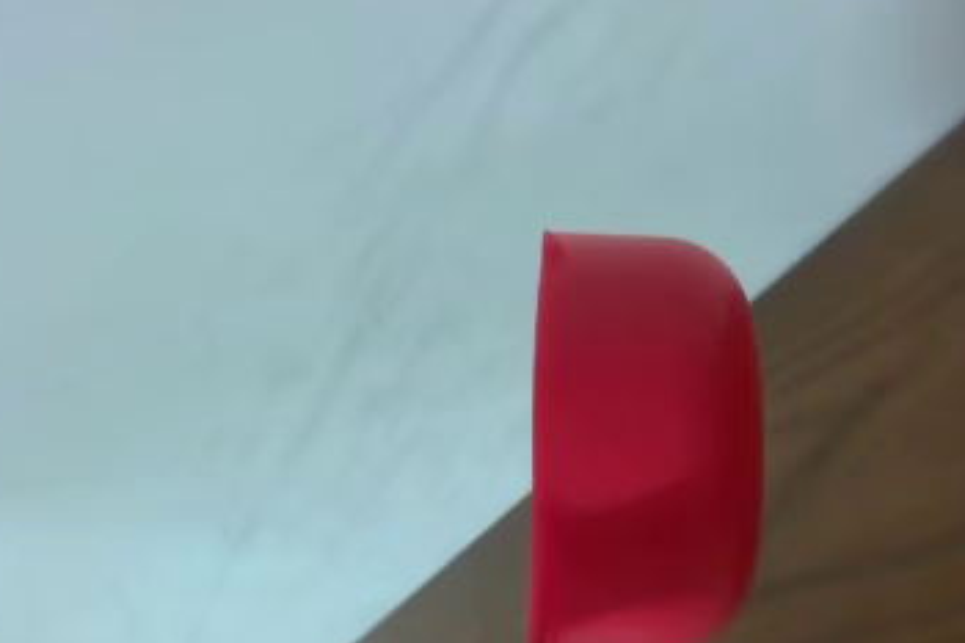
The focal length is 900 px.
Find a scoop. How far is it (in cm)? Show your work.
Location: (646, 379)
Edges: (534, 497), (760, 504)
Apparent size = √((760 - 534)² + (504 - 497)²) = 226 px
Actual size ≈ 2.5 cm
Depth = focal length × actual size / apparent size = 900 × 2.5 / 226 = 10.0 cm
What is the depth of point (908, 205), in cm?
30.1
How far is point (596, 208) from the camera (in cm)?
31.5
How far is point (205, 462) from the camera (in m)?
0.473
